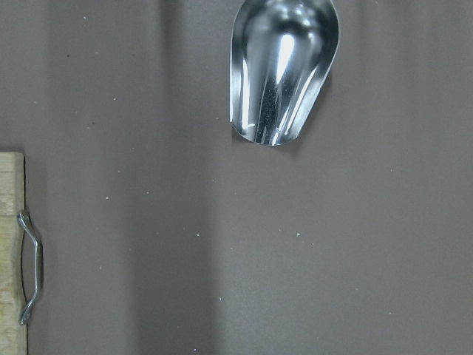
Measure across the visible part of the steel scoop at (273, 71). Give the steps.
True size ~ 9.1 cm
Endpoints: (230, 71), (328, 73)
Size in the image = sqrt((328 - 230)**2 + (73 - 71)**2) = 98 px
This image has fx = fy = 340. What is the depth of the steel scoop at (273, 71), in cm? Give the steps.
Distance = focal length * true size / size in the image = 340 * 9.1 / 98 = 31.6 cm
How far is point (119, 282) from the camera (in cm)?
35.8
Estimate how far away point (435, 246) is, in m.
0.34
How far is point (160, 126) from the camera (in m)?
0.36
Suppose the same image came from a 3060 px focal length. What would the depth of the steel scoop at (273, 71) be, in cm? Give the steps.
Distance = focal length * true size / size in the image = 3060 * 9.1 / 98 = 284.1 cm
